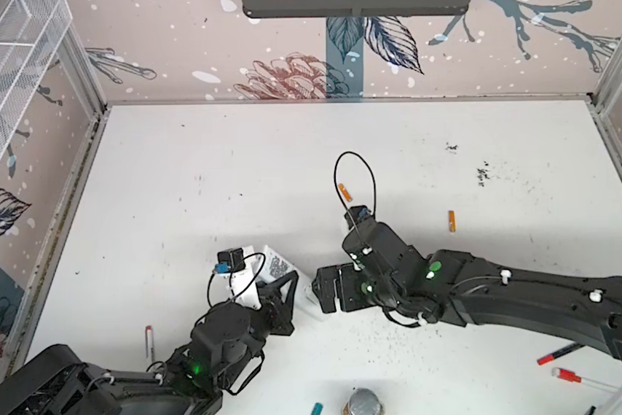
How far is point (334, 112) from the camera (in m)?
1.28
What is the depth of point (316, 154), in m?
1.14
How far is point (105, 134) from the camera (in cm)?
121.4
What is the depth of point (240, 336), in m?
0.66
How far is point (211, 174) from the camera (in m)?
1.11
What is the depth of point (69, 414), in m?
0.45
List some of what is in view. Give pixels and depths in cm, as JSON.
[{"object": "silver metal binder clip", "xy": [363, 410], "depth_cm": 70.7}]
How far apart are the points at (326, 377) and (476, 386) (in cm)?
23.7
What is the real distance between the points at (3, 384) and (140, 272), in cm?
51.4
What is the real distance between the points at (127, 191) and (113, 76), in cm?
31.2
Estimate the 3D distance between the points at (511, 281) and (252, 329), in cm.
37.0
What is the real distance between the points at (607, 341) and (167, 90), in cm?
106.1
